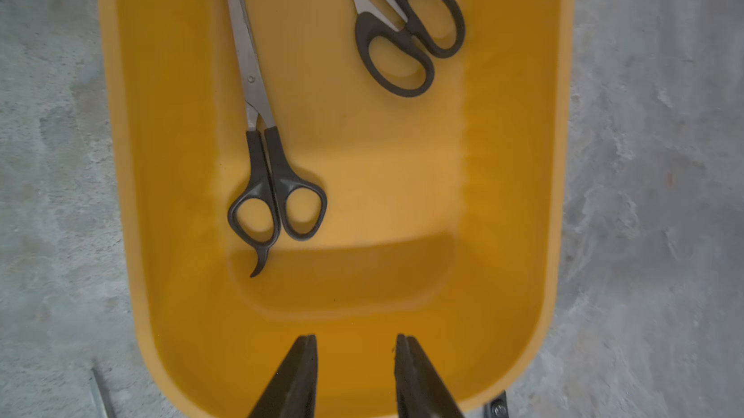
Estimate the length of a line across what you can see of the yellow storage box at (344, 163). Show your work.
True size ~ 15.8 cm
Edges: (115, 163), (565, 163)
Size in the image = 565 - 115 = 450 px
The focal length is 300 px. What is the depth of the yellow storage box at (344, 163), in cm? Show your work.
Distance = focal length * true size / size in the image = 300 * 15.8 / 450 = 10.5 cm
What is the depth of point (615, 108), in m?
0.183
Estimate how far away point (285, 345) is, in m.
0.156
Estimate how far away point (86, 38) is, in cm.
14.5
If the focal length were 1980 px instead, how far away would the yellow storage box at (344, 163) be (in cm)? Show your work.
Distance = focal length * true size / size in the image = 1980 * 15.8 / 450 = 69.5 cm
